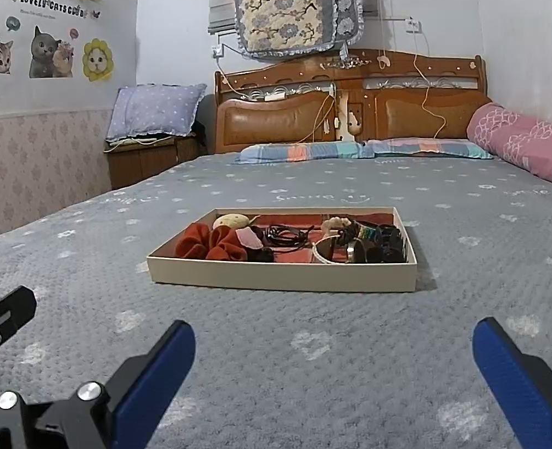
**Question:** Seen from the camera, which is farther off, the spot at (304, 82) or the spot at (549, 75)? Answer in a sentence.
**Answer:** That would be the spot at (304, 82).

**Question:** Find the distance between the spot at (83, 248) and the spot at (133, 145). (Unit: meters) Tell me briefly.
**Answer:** Around 1.63 m.

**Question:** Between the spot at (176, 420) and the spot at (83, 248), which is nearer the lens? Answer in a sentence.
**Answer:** The spot at (176, 420) is closer.

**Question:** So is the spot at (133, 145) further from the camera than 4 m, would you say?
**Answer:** no

